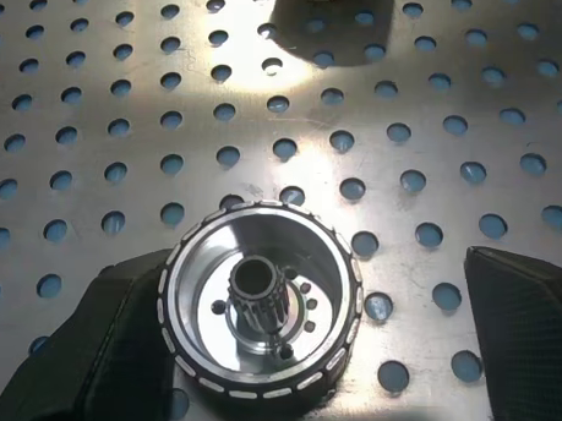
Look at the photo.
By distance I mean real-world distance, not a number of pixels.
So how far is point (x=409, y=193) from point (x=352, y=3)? about 2.8 inches
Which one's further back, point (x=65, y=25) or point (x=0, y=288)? point (x=65, y=25)
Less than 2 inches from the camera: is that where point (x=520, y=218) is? no
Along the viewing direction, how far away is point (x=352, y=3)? about 6.0 inches
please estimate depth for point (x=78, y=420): about 2.3 inches
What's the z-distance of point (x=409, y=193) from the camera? about 4.6 inches
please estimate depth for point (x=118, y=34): about 6.0 inches
